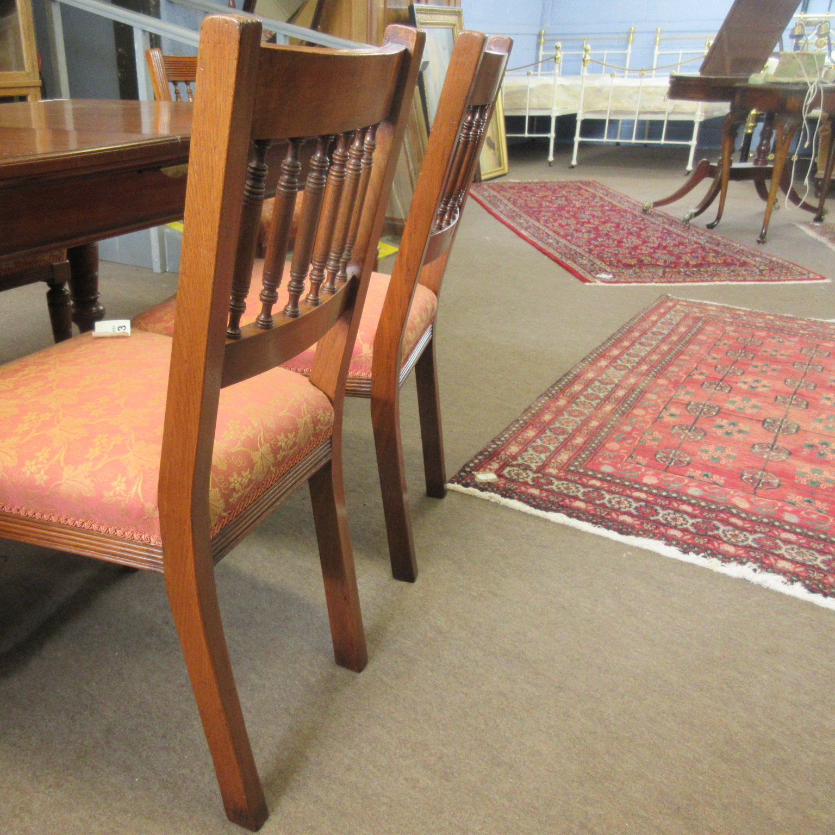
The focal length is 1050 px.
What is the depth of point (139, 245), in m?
3.658
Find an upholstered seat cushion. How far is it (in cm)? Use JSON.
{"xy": [87, 436], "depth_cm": 142.4}
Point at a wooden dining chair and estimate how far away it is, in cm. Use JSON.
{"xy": [410, 288], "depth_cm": 170.7}
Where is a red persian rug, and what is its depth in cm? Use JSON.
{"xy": [624, 237], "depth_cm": 405.4}
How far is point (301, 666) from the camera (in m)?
1.707
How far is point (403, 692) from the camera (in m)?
1.659
